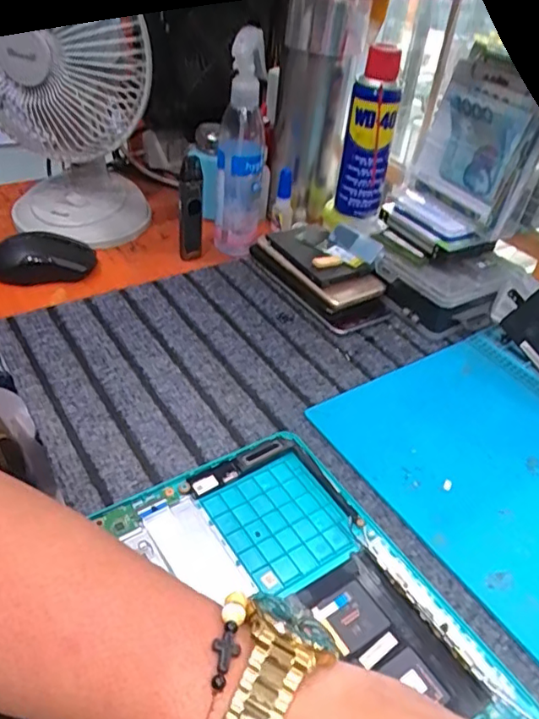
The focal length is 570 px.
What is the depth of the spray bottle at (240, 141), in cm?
60.7
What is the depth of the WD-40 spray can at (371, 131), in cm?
60.8
